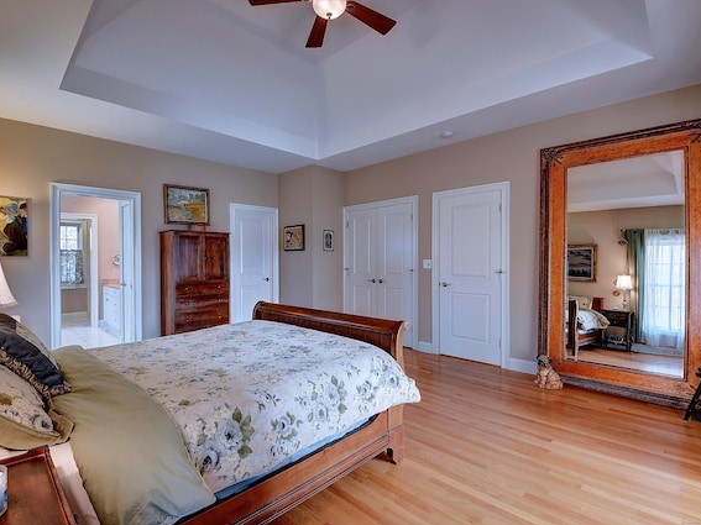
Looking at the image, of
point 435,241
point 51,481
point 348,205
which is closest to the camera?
point 51,481

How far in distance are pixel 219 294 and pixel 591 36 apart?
4.46 metres

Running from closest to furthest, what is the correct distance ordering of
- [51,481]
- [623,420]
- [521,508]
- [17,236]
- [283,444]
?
1. [51,481]
2. [283,444]
3. [521,508]
4. [623,420]
5. [17,236]

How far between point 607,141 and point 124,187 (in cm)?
502

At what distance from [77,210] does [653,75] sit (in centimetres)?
799

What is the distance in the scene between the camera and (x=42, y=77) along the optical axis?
270 cm

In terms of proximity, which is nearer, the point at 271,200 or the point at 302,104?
the point at 302,104

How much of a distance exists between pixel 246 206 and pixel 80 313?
4.56 meters

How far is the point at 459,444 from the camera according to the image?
2.40m

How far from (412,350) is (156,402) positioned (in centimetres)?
397

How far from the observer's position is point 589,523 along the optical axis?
1.71 metres

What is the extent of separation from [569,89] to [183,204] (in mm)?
4328

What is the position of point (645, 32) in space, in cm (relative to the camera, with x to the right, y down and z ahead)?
(201, -157, 259)

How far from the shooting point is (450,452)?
2.29 metres

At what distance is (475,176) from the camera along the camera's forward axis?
4.27m

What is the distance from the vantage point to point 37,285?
3.54 meters

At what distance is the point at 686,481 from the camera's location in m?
2.04

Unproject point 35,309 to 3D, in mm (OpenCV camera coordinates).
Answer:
(-3186, 474, 3527)

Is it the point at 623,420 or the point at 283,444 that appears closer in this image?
the point at 283,444

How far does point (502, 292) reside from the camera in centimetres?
407

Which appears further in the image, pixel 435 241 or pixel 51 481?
pixel 435 241

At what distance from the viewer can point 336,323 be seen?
2.46 meters

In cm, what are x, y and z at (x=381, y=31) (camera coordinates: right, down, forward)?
(22, -167, 265)
